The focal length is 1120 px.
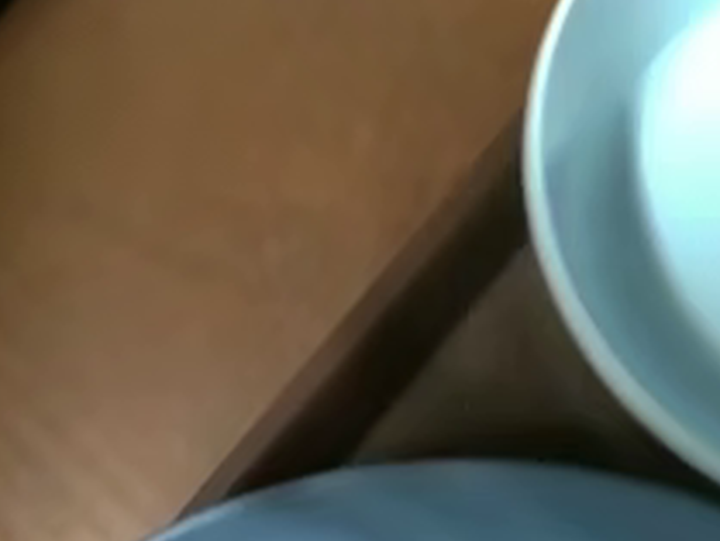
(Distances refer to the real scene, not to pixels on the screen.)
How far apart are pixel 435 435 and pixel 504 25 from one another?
8.7cm

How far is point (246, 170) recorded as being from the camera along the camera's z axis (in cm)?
23.8

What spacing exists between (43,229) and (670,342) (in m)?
0.13

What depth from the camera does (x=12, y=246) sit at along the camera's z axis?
0.787ft

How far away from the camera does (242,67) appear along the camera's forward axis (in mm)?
245

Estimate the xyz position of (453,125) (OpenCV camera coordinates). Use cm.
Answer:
(1.8, -2.9, 23.6)

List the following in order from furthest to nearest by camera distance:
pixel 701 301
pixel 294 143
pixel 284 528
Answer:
pixel 294 143 > pixel 701 301 > pixel 284 528

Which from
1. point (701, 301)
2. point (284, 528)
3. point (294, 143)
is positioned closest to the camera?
point (284, 528)

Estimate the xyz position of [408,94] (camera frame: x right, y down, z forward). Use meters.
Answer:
(0.009, -0.036, 0.239)

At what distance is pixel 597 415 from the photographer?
8.50 inches

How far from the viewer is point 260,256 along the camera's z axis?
233 millimetres

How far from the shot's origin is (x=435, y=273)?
22.3cm

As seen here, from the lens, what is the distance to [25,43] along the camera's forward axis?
0.25m

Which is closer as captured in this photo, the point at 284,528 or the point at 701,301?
the point at 284,528

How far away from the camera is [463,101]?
0.778 feet

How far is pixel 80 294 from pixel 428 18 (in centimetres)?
9.4

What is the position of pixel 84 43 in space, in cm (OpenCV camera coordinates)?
(-6.2, -5.1, 25.0)

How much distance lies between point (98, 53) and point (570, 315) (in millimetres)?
130

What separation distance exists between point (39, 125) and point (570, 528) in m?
0.15

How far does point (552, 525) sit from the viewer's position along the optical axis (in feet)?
0.56

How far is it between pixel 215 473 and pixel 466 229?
7.0cm

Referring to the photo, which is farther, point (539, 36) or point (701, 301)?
point (539, 36)
